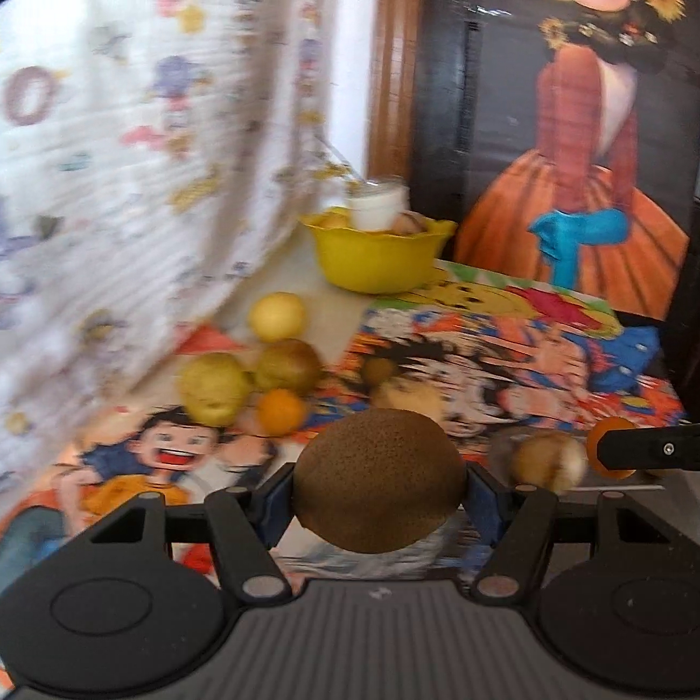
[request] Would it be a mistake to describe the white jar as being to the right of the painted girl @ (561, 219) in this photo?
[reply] Yes
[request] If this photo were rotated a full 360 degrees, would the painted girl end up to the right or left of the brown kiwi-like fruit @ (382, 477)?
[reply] Right
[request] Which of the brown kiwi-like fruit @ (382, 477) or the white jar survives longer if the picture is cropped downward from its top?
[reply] The brown kiwi-like fruit
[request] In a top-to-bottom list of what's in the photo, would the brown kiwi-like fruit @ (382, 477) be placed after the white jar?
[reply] Yes
